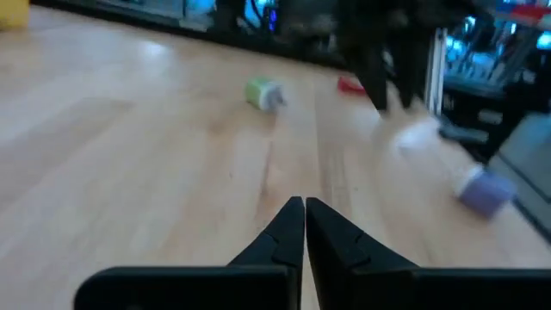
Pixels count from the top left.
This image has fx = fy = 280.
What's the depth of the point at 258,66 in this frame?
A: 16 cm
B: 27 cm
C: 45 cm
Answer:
C
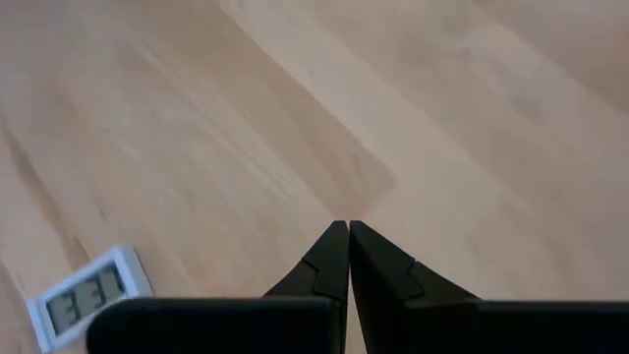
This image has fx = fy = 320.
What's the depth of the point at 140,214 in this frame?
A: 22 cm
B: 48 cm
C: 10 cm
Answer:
A
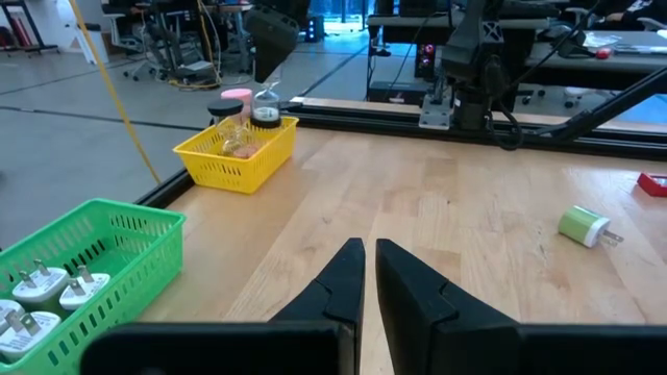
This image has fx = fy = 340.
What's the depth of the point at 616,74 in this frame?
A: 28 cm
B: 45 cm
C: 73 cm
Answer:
C
